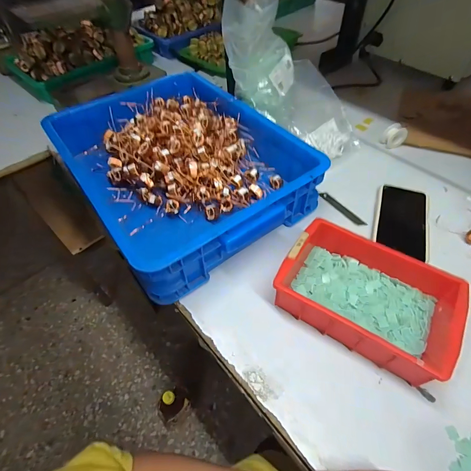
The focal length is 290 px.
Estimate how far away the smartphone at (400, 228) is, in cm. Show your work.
Opposite edges: (383, 185), (427, 261)
True size across the view ≈ 14.8 cm
Size in pixels = √((427 - 383)² + (261 - 185)²) = 88 px
Depth = focal length × true size / size in pixels = 290 × 14.8 / 88 = 48.8 cm
